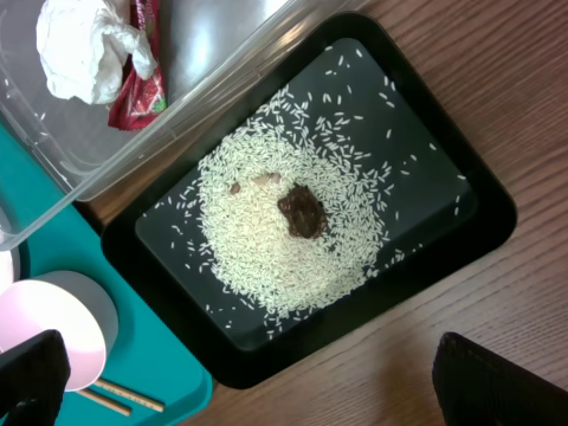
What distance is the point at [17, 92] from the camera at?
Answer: 0.315 meters
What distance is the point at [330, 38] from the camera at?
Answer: 0.275 meters
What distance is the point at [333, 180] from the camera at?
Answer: 0.308 meters
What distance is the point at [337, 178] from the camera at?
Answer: 0.307 meters
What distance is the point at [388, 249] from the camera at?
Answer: 0.320 meters
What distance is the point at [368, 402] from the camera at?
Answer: 0.373 meters
